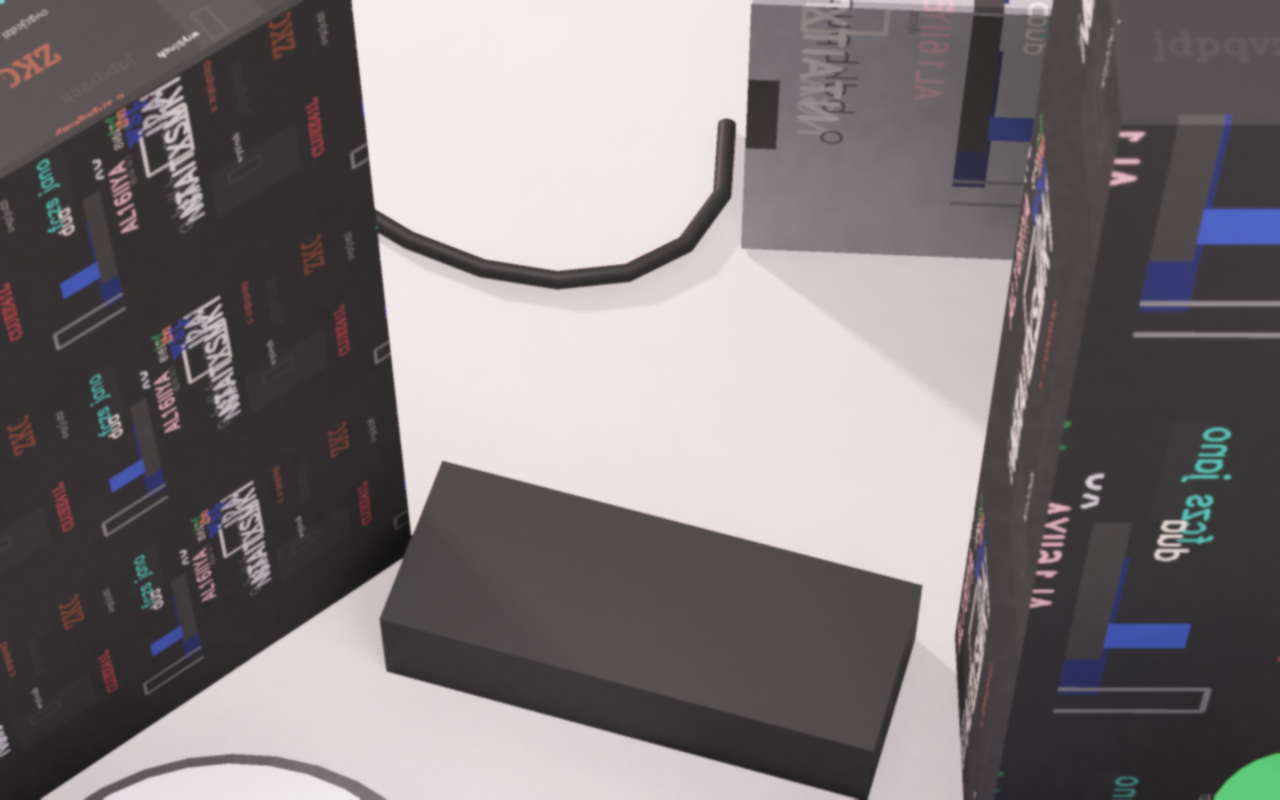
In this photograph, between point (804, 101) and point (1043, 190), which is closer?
point (1043, 190)

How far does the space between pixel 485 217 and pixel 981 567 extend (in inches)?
5.87

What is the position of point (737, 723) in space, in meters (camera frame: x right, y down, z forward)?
(0.017, 0.056, 0.593)

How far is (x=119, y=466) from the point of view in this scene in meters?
0.54

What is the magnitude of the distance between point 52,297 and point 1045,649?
15.5 centimetres

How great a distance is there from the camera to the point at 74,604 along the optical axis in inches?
22.23

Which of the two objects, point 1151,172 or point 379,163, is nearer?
point 1151,172

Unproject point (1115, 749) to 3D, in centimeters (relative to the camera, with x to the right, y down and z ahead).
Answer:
(7.4, 5.5, 53.5)

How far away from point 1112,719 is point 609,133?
20.4cm

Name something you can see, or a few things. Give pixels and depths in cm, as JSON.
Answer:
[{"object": "block", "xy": [652, 629], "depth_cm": 60.0}]

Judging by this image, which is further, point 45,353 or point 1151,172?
point 45,353

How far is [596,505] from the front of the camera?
2.014ft

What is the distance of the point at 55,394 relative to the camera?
1.701 feet

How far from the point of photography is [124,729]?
1.985 feet

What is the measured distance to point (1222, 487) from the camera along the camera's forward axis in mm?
469

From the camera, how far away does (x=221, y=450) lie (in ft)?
1.84

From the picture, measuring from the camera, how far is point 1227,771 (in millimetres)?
541

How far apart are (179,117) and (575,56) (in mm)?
213
